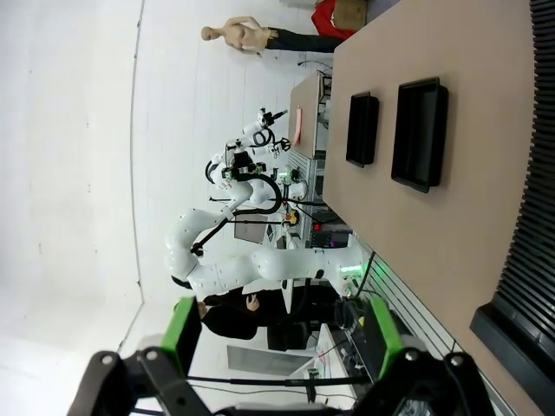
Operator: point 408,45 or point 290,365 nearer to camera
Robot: point 408,45
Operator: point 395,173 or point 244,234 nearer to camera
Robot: point 395,173
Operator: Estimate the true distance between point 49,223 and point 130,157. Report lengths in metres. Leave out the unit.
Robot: 1.52
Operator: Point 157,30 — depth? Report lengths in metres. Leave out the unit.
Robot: 2.97
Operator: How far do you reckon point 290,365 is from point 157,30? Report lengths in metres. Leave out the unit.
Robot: 3.59
